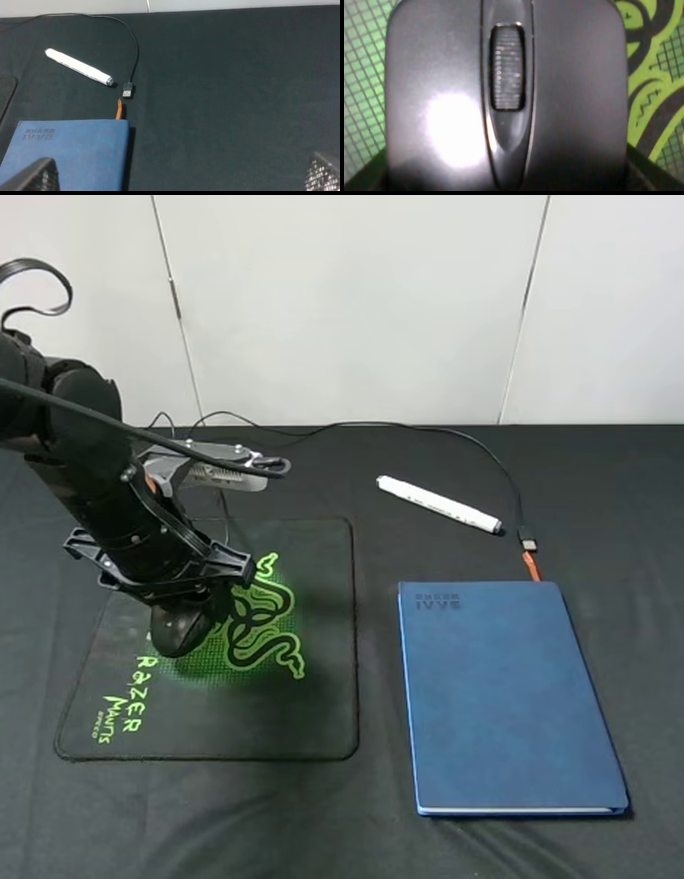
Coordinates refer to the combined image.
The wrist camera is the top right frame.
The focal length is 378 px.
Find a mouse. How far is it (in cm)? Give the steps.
Pixel: (505, 74)
Endpoints: (384, 85), (626, 85)
Apparent span = 626 - 384 = 242 px
Real span ~ 6.0 cm
Depth = focal length * real span / apparent span = 378 * 6.0 / 242 = 9.4 cm
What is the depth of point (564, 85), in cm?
9.0
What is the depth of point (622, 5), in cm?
13.4
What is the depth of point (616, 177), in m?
0.094
